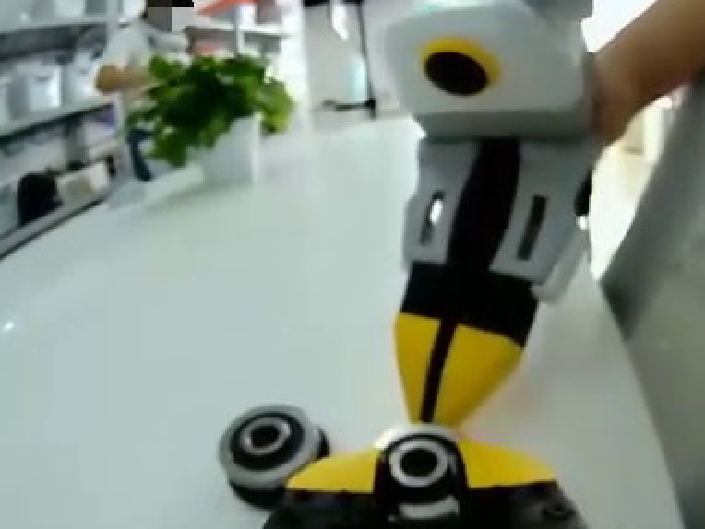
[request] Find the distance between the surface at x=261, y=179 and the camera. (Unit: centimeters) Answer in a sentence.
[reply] In this image, the depth of the surface at x=261, y=179 is roughly 77.9cm.
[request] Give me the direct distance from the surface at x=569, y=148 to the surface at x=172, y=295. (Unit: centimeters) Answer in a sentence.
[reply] The distance separating the surface at x=569, y=148 and the surface at x=172, y=295 is roughly 32.0cm.
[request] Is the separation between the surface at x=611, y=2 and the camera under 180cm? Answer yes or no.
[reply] No.
